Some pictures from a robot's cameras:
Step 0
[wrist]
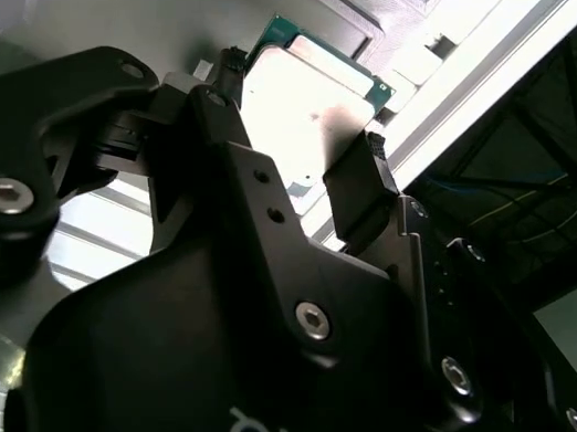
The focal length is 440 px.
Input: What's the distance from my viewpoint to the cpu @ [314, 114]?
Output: 15.3 centimeters
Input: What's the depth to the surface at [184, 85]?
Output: 12.6 centimeters
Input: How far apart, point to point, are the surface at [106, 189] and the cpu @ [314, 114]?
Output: 14.0 centimeters
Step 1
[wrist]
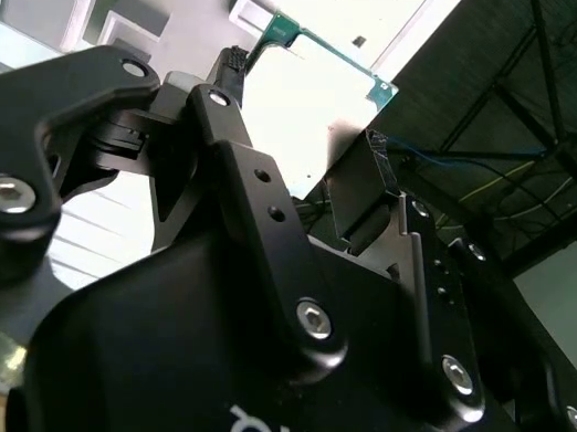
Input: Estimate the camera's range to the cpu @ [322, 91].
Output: 15.0 centimeters
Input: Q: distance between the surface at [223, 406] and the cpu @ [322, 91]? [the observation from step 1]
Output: 11.5 centimeters
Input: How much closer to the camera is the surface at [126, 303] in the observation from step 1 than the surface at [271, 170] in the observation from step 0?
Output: 3.3 centimeters
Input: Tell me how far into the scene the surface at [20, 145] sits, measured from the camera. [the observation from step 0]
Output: 7.0 centimeters
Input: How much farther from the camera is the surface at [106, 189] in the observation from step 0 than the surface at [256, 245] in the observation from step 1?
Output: 16.2 centimeters
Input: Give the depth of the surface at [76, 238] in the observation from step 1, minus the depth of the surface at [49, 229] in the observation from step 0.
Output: 37.2 centimeters
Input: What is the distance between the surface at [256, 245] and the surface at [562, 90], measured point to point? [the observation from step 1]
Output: 145.8 centimeters
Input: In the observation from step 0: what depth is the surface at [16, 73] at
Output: 8.2 centimeters
